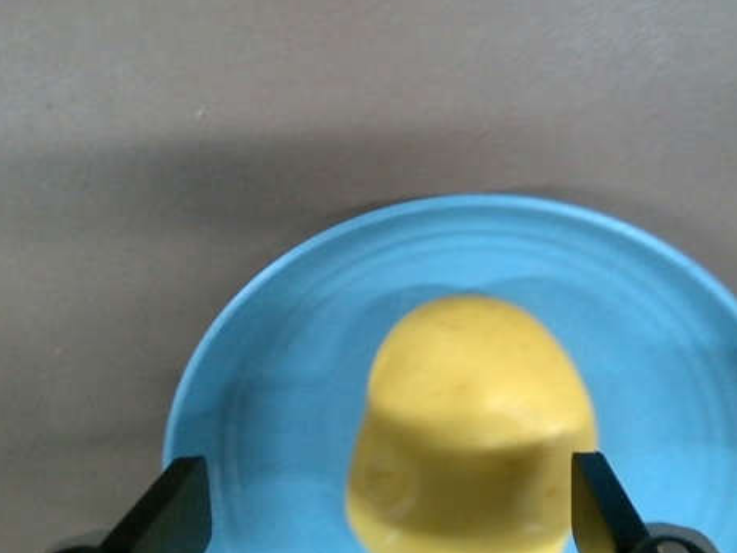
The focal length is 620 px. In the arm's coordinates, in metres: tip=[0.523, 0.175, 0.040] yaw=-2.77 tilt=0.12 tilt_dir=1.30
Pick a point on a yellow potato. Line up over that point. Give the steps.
Yellow potato: at (479, 413)
Going straight down, the gripper lands at: (393, 460)
Gap right in the image ≈ 0.023 m
Gap up in the image ≈ 0.013 m
Image right, in the arm's axes = (cos(yaw), sin(yaw)) = (cos(-2.77), sin(-2.77)) = (-0.932, -0.363)
Image up, in the arm's axes = (-sin(yaw), cos(yaw)) = (0.363, -0.932)
Move = gap right × image right + gap up × image up = 0.023 × (-0.932, -0.363) + 0.013 × (0.363, -0.932) = (-0.017, -0.020) m
Target = tip + move = (0.523, 0.175) + (-0.017, -0.020) = (0.506, 0.155) m
Distance to move = √((-0.017)² + (-0.020)²) = 0.026 m
Lined up to begin with (within 0.02 m)? 0.026 ≥ 0.02, so no
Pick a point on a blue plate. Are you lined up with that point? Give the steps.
Blue plate: at (702, 426)
Going straight down, the gripper lands at: (393, 460)
Gap right in the image ≈ 0.094 m
Gap up in the image ≈ -0.006 m, after correcting for the viewing angle (in raw pixels, the point is above the landing spot)
Image right, in the arm's axes = (cos(yaw), sin(yaw)) = (cos(-2.77), sin(-2.77)) = (-0.932, -0.363)
Image up, in the arm's axes = (-sin(yaw), cos(yaw)) = (0.363, -0.932)
Move = gap right × image right + gap up × image up = 0.094 × (-0.932, -0.363) + (-0.006) × (0.363, -0.932) = (-0.090, -0.029) m
Target = tip + move = (0.523, 0.175) + (-0.090, -0.029) = (0.433, 0.146) m
Distance to move = √((-0.090)² + (-0.029)²) = 0.095 m
Lined up (within 0.02 m)? 0.095 ≥ 0.02, so no
